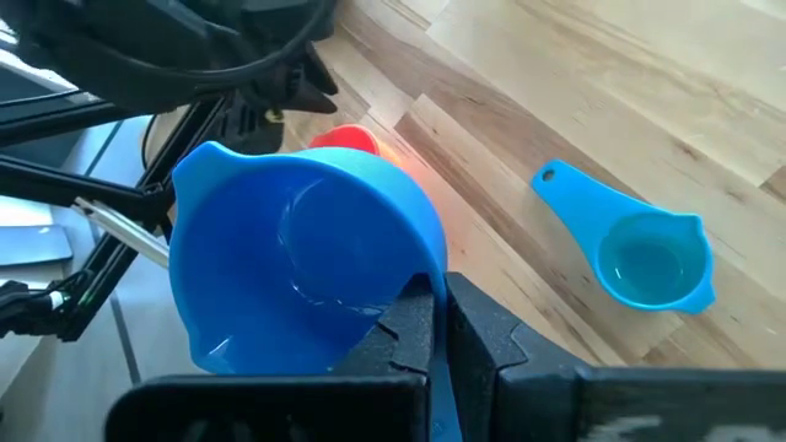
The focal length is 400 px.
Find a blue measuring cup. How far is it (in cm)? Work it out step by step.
Pixel: (642, 243)
Edge pixels: (604, 288), (639, 200)
Apparent size = sqrt((639 - 604)^2 + (288 - 200)^2) = 95 px
True size: about 5.9 cm
Distance from the camera = focal length * true size / apparent size = 400 * 5.9 / 95 = 24.8 cm
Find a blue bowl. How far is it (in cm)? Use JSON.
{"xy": [307, 235], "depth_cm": 13.9}
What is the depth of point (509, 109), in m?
0.33
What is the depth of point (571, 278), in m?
0.28
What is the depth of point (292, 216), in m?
0.14
